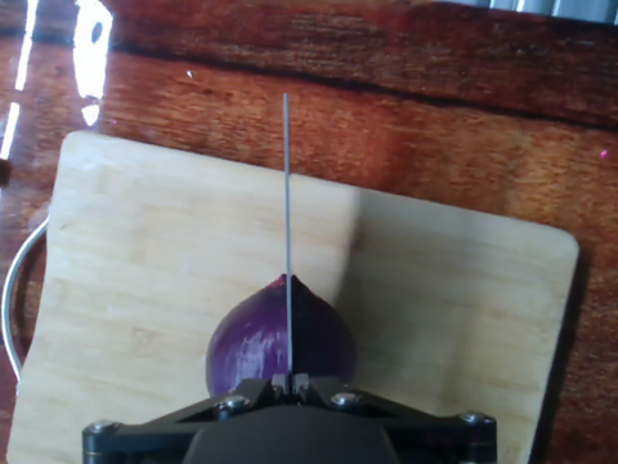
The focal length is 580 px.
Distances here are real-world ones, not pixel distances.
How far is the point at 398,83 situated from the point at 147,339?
23.5 cm

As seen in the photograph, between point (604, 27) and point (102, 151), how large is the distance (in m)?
0.329

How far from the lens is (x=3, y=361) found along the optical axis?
410 millimetres

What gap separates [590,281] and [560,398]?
0.255 ft

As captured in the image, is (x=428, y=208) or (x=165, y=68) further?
(x=165, y=68)

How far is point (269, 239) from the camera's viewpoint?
373 millimetres

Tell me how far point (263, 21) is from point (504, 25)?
0.155 metres

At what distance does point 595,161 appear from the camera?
14.62 inches

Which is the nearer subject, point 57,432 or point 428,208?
point 428,208

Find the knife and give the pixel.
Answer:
(287, 205)

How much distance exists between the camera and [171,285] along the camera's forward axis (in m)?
0.379

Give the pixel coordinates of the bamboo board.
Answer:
(143, 284)

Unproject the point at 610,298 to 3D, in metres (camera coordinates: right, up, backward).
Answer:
(0.192, -0.042, -0.374)

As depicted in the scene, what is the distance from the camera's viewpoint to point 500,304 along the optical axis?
14.28 inches

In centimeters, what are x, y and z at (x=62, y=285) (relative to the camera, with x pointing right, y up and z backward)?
(-16.4, -3.5, -38.6)

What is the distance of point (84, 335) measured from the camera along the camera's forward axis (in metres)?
0.386

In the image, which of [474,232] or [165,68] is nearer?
[474,232]

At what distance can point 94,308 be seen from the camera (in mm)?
385

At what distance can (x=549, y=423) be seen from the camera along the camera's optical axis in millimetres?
381
